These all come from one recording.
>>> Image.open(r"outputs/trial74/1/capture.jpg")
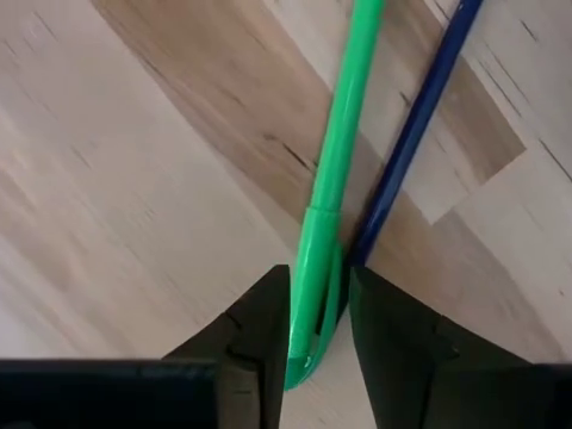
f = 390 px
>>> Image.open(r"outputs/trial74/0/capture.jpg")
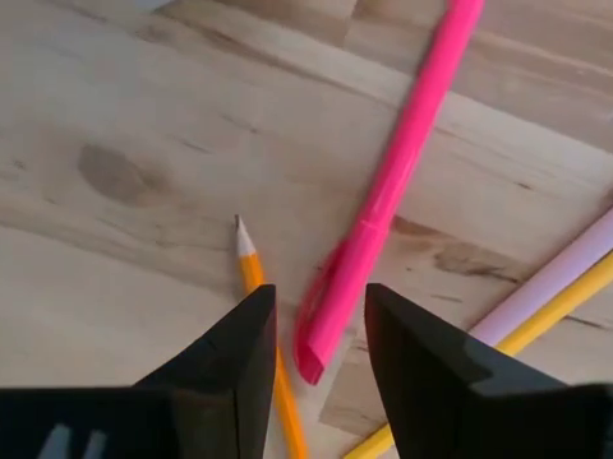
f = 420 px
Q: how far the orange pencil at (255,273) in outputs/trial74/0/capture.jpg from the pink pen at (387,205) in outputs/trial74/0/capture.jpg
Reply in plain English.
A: About 5.3 cm.
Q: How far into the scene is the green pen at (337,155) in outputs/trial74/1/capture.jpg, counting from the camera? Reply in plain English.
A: Approximately 12.6 cm.
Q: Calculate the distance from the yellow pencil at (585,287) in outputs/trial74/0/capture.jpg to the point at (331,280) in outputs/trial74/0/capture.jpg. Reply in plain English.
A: I get 8.8 cm.
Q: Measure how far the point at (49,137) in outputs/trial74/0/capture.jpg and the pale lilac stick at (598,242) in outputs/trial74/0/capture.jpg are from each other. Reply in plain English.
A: 19.4 cm or so.
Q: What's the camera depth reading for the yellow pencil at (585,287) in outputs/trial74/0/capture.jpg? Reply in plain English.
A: Roughly 14.8 cm from the viewpoint.
